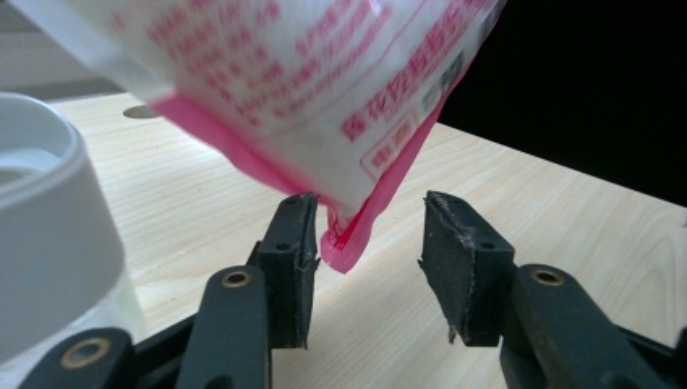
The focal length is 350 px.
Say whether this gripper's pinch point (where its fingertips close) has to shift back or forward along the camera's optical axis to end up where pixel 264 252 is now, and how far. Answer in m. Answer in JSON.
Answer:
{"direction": "back", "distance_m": 0.040}

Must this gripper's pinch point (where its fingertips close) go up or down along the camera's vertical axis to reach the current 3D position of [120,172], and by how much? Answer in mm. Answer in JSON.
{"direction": "up", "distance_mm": 25}

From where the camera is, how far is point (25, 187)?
67mm

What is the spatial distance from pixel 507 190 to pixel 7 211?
0.306 meters

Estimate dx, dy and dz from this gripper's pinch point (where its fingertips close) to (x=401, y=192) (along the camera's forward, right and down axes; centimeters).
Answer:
(16.8, 3.6, -1.0)

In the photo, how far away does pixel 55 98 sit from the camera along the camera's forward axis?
1320mm

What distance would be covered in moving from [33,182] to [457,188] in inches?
10.69

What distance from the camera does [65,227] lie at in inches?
2.97

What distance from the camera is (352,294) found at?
18.7 cm

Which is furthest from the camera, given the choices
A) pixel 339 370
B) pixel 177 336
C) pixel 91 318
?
pixel 339 370

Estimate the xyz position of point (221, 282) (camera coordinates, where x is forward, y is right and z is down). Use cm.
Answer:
(6.8, -2.4, 1.7)

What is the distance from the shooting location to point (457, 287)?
3.20 inches

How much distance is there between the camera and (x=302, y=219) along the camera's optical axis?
0.087 meters

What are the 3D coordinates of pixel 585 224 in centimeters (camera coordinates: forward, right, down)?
(25.9, 18.0, 2.2)

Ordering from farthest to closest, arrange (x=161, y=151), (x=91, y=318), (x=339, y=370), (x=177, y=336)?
1. (x=161, y=151)
2. (x=339, y=370)
3. (x=91, y=318)
4. (x=177, y=336)

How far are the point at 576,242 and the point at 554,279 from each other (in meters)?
0.209

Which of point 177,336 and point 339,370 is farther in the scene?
point 339,370

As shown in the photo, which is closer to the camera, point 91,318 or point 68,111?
point 91,318

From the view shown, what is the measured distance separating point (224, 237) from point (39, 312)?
0.144 meters

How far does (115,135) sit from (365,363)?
32.0 centimetres

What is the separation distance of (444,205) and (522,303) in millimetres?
36

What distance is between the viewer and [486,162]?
338mm

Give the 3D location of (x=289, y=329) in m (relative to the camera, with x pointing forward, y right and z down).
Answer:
(0.077, -0.012, 0.029)

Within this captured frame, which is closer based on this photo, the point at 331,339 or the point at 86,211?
the point at 86,211

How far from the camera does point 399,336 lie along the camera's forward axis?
0.546 ft

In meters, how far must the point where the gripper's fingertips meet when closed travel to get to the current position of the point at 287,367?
0.083

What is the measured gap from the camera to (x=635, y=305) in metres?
0.194
